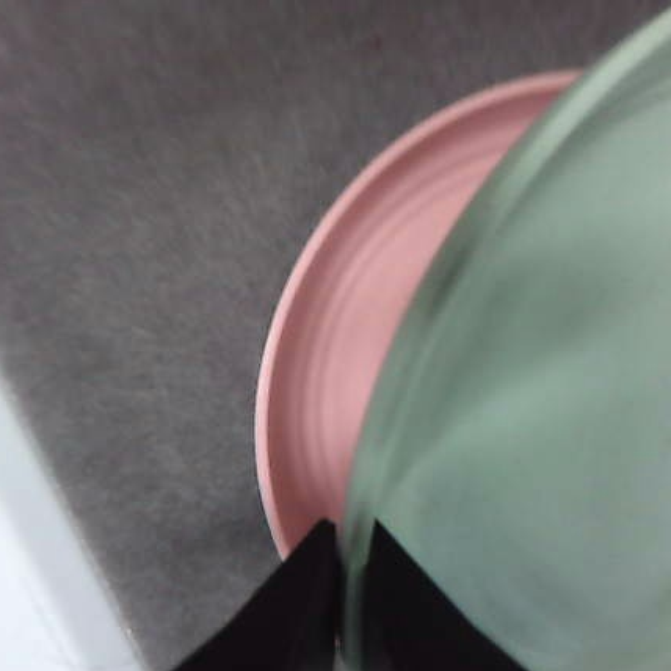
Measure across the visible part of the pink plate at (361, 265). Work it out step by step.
Physical span ≈ 12.8 cm
Edge pixels: (262, 499), (475, 94)
Apparent span = √((475 - 262)² + (499 - 94)²) = 458 px
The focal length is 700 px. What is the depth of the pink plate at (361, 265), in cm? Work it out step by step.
Depth = focal length × physical span / apparent span = 700 × 12.8 / 458 = 19.6 cm
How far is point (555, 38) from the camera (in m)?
0.234
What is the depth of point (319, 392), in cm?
21.6
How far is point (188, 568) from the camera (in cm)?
22.7
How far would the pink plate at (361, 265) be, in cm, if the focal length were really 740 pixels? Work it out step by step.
Depth = focal length × physical span / apparent span = 740 × 12.8 / 458 = 20.7 cm
